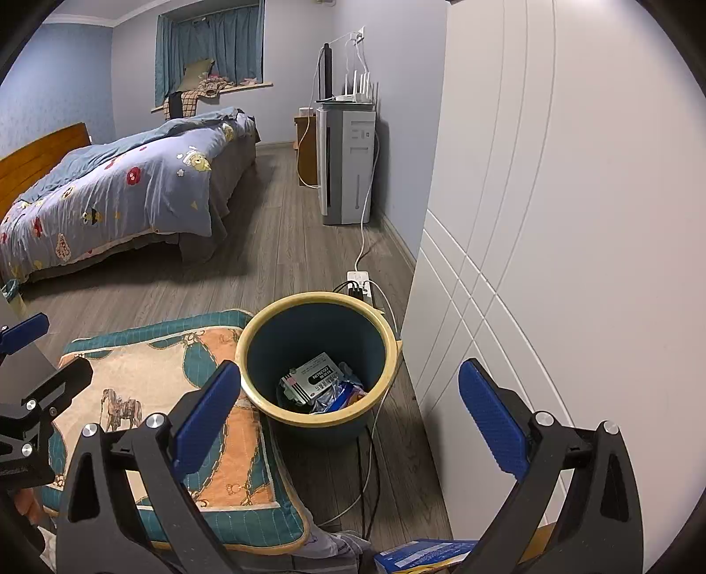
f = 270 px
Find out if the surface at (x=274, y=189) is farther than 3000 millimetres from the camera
no
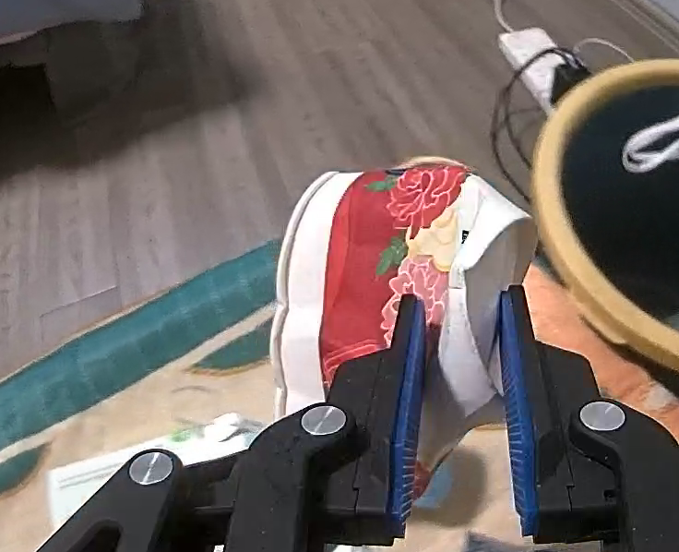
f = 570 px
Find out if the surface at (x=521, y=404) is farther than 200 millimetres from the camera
no
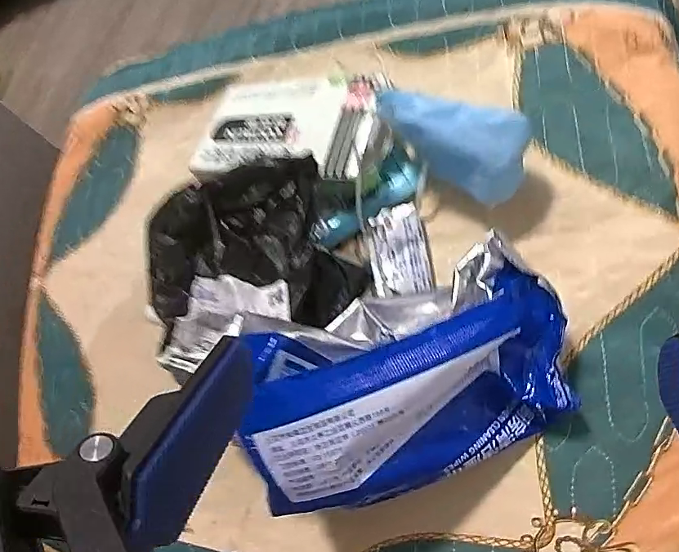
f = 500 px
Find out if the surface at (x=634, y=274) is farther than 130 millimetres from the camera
yes
